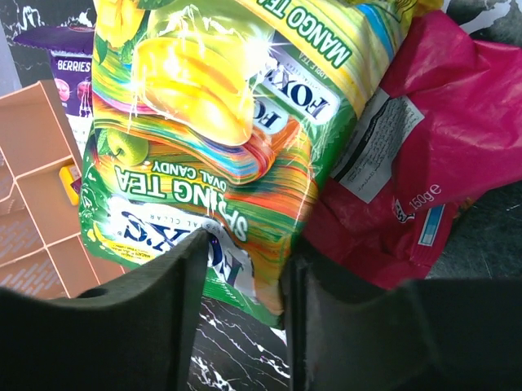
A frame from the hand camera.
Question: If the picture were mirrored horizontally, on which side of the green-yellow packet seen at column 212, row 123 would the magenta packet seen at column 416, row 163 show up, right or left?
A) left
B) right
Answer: A

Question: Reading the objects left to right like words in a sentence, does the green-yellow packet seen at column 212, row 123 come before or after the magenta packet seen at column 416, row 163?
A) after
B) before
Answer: B

